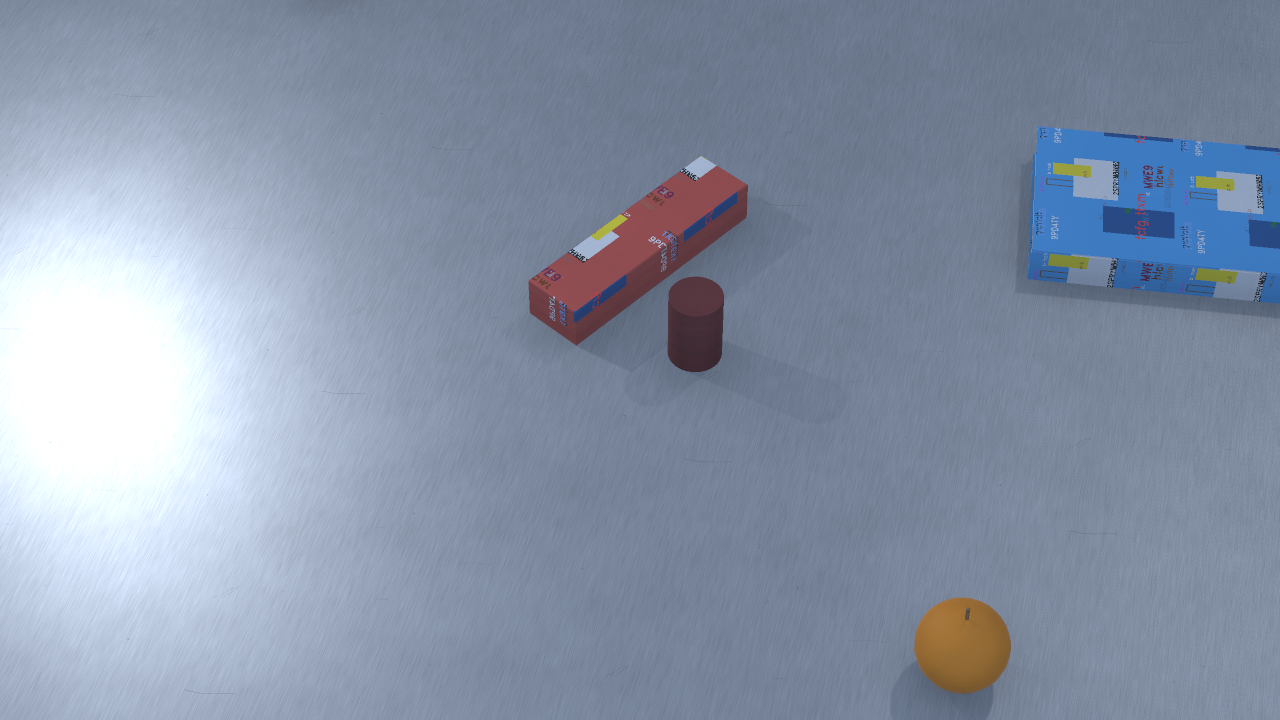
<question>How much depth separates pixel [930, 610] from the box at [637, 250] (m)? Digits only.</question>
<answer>0.23</answer>
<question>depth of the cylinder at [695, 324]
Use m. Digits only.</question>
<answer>1.69</answer>
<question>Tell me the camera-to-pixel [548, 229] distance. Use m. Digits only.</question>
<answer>1.83</answer>
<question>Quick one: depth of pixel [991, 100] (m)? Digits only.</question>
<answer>1.93</answer>
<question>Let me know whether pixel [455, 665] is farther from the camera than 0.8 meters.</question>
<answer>Yes.</answer>
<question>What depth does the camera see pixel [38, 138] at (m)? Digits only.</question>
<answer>1.90</answer>
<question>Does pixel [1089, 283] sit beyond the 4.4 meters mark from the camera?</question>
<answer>No.</answer>
